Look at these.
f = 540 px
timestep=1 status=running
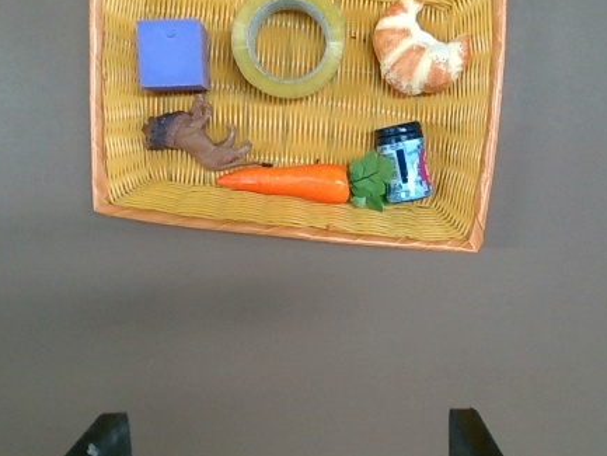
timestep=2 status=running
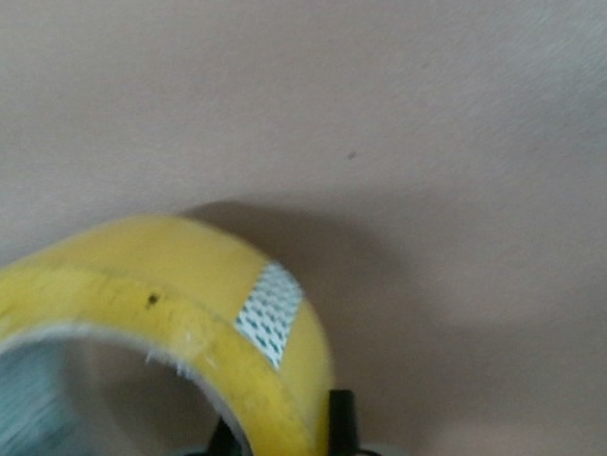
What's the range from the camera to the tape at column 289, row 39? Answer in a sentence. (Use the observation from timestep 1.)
It's roughly 0.576 m from the lens.

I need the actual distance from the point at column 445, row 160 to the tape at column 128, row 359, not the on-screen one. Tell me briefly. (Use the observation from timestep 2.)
About 0.126 m apart.

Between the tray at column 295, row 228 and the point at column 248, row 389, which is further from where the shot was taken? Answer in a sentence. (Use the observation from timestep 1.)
The point at column 248, row 389 lies farther out.

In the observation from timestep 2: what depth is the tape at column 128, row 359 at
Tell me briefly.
Approximately 0.190 m.

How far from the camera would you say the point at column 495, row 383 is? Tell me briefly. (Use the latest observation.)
Estimated at 0.176 m.

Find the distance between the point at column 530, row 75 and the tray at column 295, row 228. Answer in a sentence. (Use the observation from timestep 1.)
My estimate is 0.302 m.

